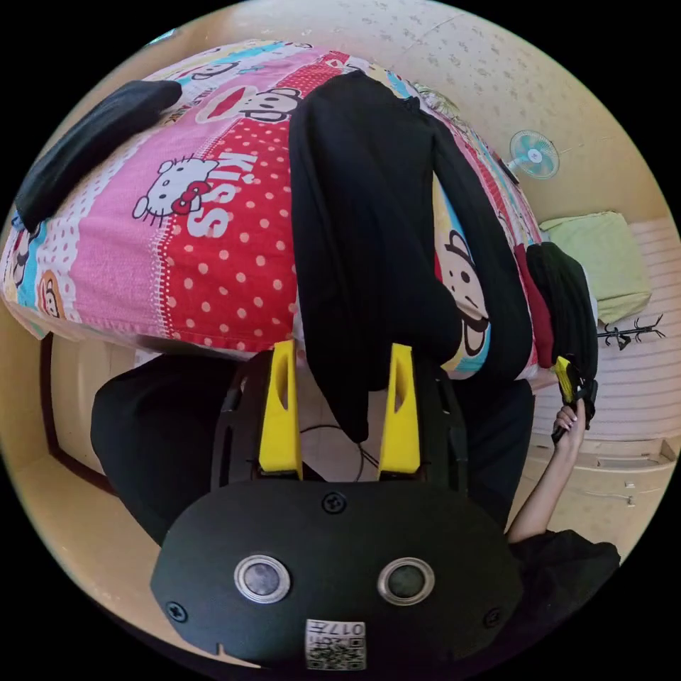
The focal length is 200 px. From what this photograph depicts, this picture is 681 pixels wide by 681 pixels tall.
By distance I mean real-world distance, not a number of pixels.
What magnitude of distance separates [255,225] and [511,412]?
0.591 meters

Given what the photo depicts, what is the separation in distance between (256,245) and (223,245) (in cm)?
2.6

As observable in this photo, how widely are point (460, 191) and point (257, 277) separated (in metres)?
0.393

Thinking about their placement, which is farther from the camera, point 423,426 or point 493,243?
point 493,243

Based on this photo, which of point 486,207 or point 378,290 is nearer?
point 378,290

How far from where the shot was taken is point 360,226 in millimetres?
164

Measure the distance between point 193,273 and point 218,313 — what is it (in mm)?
37

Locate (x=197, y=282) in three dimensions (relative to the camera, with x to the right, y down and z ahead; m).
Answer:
(-0.110, -0.048, 0.121)

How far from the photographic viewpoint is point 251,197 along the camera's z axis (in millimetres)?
130

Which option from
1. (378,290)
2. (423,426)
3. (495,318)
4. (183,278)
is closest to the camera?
(423,426)

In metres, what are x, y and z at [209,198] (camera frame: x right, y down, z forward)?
(-0.111, -0.121, 0.114)

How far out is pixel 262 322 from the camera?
0.152 m

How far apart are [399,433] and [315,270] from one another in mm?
126

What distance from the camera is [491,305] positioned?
263mm

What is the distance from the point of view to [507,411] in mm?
376

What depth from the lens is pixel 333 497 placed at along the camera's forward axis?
0.157 feet

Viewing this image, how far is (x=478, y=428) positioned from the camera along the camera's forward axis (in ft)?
1.294

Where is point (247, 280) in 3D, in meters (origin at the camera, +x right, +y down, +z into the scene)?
(-0.074, -0.050, 0.136)

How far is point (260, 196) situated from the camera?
0.439 feet

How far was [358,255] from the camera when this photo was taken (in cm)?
16.5

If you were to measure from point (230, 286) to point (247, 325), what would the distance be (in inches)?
1.34

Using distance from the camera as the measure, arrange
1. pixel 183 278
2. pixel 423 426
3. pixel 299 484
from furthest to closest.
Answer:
pixel 183 278 > pixel 423 426 > pixel 299 484
